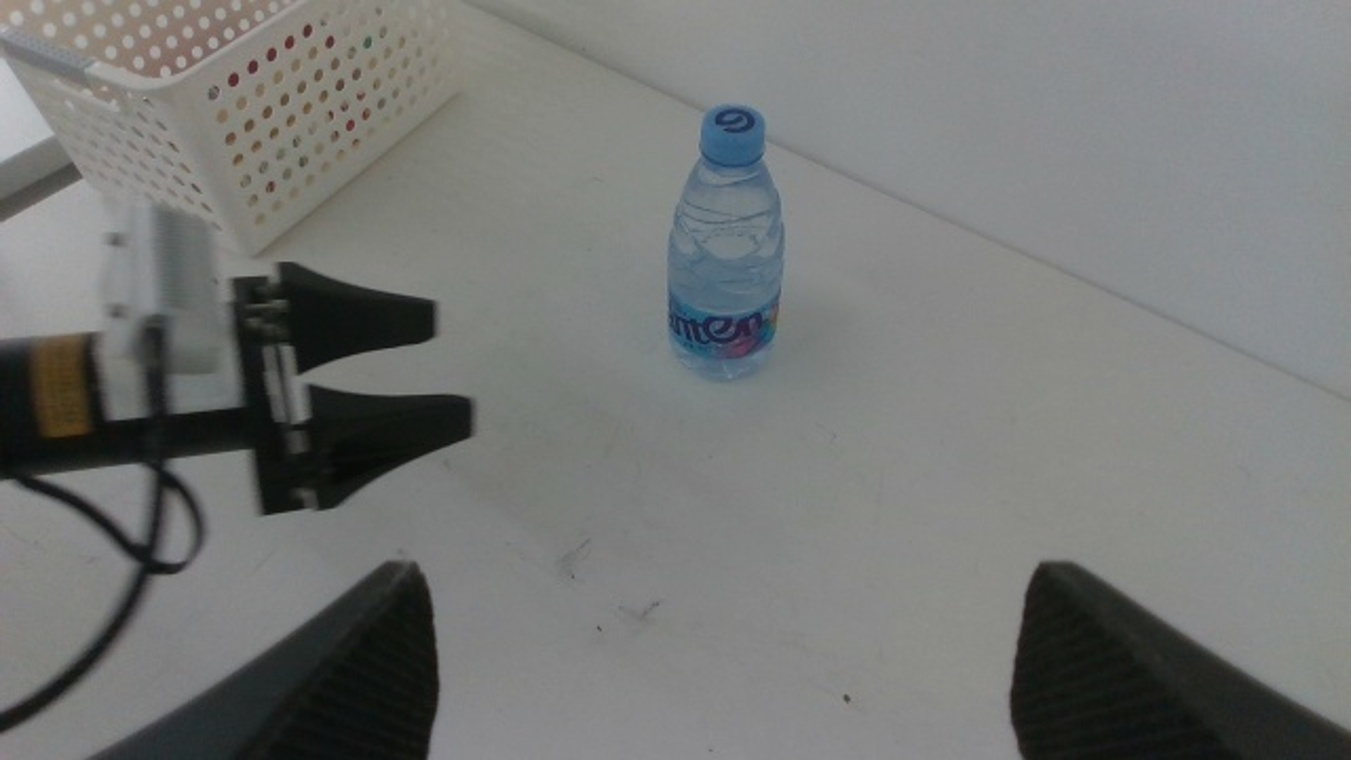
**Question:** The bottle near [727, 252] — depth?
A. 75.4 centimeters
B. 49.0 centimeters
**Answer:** B

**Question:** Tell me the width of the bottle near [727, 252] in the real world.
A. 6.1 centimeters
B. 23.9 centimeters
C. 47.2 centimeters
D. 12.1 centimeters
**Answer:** A

